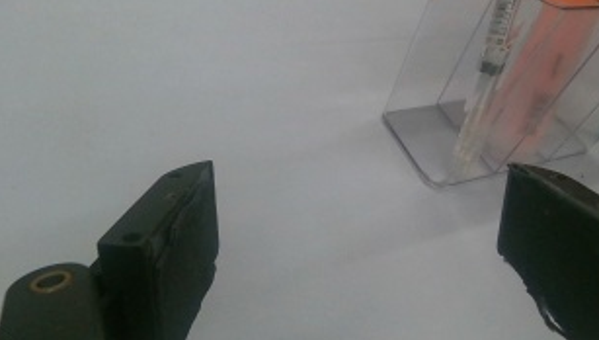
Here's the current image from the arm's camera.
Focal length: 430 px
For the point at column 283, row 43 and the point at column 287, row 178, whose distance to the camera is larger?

point at column 283, row 43

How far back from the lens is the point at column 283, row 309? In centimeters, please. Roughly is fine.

16

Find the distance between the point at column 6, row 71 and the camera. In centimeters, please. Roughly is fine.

22

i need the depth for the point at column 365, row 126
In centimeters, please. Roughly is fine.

24

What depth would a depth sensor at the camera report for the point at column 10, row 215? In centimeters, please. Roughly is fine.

17

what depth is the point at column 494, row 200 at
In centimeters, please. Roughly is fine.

22

